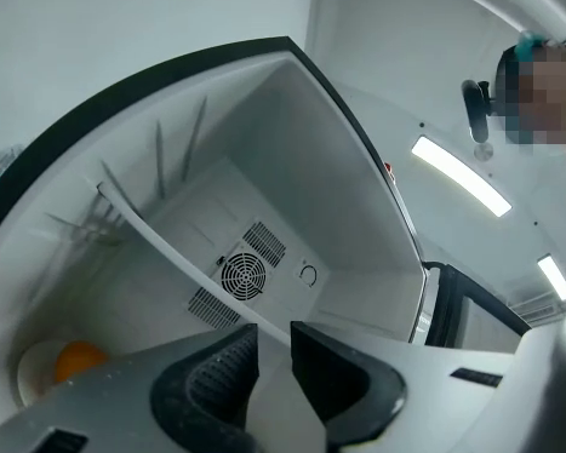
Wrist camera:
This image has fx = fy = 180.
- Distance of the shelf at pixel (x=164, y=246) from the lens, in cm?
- 9.6 centimetres or so.
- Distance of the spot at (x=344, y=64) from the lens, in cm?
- 143.7 centimetres or so.
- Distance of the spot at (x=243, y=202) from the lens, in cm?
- 31.0 centimetres or so.
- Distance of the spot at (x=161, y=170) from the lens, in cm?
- 14.3 centimetres or so.
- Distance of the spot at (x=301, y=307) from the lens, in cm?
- 35.3 centimetres or so.
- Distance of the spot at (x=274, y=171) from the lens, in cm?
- 27.2 centimetres or so.
